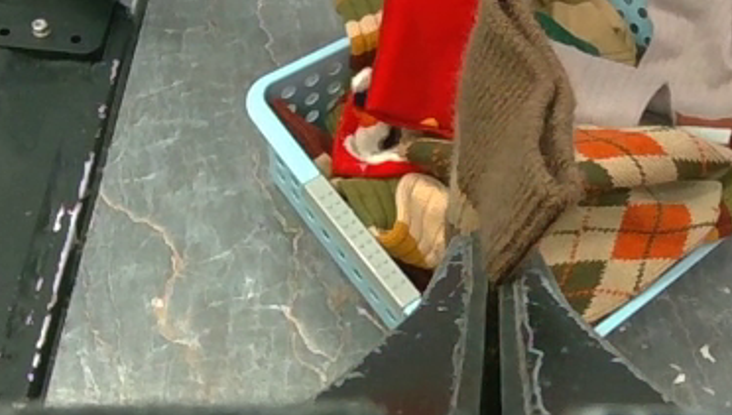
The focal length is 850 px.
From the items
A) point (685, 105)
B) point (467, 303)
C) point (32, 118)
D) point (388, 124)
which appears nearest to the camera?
point (467, 303)

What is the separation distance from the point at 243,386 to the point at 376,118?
0.152 meters

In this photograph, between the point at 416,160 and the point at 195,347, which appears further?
the point at 195,347

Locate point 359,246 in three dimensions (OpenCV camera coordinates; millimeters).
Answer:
(-2, 18, 402)

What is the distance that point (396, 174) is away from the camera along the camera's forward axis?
17.21 inches

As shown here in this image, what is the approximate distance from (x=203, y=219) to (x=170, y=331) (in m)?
0.068

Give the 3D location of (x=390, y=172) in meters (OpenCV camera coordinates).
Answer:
(0.014, -0.018, 0.436)

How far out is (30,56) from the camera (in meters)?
0.542

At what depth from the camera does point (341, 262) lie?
477mm

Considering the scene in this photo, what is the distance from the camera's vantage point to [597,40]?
0.538m

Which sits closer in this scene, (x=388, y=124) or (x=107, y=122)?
(x=388, y=124)

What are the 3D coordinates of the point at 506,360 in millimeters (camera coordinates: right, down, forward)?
(15, 17, 92)

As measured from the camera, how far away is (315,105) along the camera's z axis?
1.582 feet

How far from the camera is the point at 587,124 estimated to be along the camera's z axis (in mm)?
415

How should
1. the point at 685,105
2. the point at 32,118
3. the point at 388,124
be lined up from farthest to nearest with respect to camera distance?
the point at 32,118 > the point at 685,105 > the point at 388,124

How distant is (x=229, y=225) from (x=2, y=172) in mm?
125

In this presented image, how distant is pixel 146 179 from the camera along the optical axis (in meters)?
0.510

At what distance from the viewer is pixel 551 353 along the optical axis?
0.297ft

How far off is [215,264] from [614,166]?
0.742ft

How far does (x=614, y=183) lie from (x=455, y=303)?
29.5cm

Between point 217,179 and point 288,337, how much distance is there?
10.7 cm

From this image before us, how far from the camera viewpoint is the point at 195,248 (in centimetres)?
49.0

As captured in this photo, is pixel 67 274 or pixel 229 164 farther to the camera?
pixel 229 164
